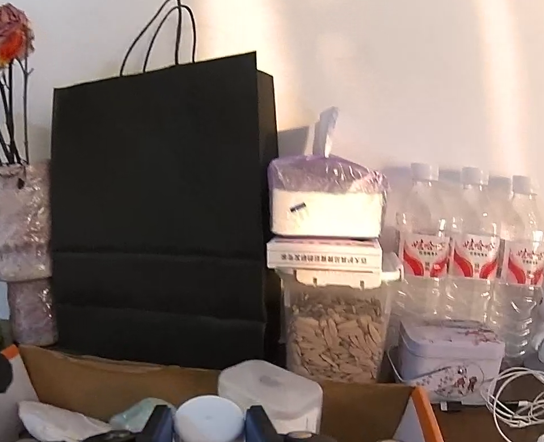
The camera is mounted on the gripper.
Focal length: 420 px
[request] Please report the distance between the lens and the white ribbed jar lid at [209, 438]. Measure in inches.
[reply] 4.5
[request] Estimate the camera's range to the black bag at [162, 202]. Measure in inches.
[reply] 16.7
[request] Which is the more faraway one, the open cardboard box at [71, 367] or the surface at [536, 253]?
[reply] surface at [536, 253]
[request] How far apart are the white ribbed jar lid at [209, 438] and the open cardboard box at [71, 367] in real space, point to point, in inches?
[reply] 9.5
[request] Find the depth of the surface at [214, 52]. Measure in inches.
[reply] 20.2
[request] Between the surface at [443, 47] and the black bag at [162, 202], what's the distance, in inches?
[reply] 15.3
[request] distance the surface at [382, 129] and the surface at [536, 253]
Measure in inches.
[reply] 9.1
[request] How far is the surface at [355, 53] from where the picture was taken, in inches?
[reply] 19.2
